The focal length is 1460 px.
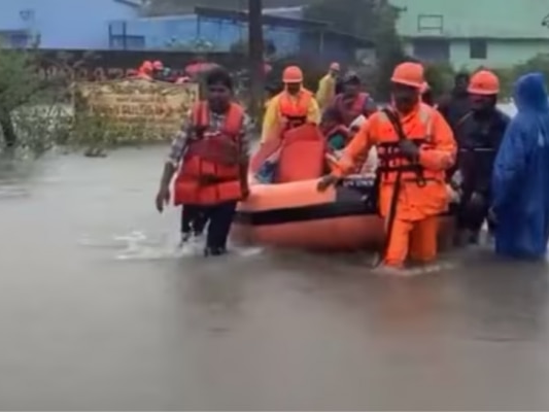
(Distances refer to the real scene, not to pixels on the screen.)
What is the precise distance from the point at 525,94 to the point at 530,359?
11.1ft

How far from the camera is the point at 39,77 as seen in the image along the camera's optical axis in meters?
24.6

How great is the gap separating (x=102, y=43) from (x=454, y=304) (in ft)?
166

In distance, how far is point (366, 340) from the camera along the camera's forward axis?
7891 mm

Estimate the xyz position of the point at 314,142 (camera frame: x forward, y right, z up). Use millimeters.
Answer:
(11985, 330, 520)

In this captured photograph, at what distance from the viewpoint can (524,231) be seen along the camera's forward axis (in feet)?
35.1

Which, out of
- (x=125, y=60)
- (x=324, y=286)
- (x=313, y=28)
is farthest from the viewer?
(x=313, y=28)

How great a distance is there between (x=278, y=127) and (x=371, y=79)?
24.4m

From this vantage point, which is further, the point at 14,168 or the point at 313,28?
the point at 313,28

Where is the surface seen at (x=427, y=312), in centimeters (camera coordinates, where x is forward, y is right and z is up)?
(873, 92, -64)

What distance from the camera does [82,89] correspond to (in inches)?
991

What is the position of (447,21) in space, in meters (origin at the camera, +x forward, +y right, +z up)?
(68.26, 8.09, 8.64)

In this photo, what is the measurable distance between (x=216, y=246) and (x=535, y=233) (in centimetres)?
234

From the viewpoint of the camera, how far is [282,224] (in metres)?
10.9

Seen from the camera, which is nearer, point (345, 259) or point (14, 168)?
point (345, 259)

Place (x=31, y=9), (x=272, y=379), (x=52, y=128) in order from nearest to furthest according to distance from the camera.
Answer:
(x=272, y=379)
(x=52, y=128)
(x=31, y=9)

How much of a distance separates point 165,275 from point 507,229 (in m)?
2.57

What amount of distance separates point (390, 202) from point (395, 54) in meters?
33.6

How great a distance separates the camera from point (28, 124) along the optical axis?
23.6 metres

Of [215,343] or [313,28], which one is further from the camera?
[313,28]

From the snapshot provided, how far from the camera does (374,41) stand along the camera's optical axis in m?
49.7

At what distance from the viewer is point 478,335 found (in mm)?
8095

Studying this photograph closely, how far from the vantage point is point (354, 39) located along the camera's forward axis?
47159 millimetres
